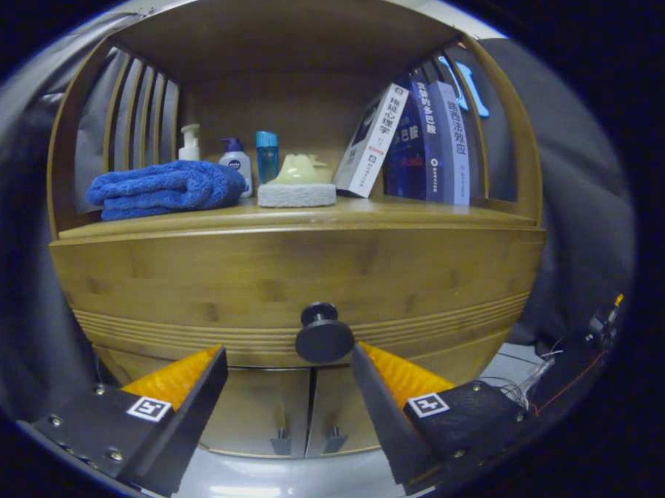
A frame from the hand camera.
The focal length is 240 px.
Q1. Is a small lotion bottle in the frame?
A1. Yes.

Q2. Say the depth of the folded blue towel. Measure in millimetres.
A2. 188 mm.

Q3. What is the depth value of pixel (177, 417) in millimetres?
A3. 51 mm.

